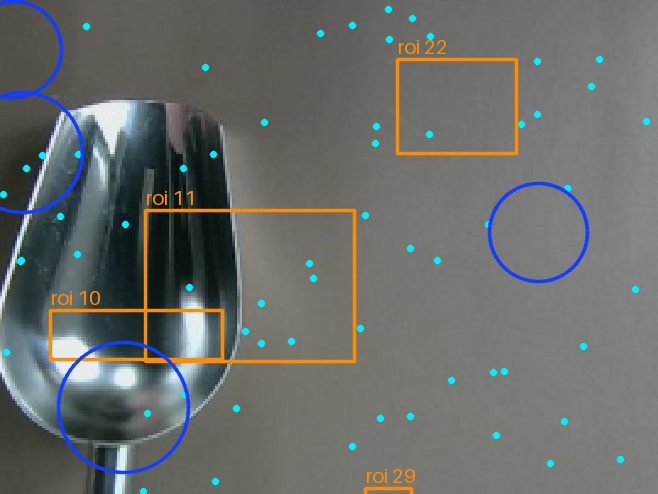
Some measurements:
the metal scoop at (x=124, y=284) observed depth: 13.5 in
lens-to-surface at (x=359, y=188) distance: 14.2 in
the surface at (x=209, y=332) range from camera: 13.3 in
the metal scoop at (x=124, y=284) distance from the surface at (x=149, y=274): 0.5 in
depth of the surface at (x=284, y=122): 14.2 in
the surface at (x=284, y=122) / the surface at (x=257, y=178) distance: 1.1 in
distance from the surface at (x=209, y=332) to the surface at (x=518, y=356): 5.5 in
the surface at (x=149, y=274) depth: 13.6 in
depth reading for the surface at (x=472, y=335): 14.0 in
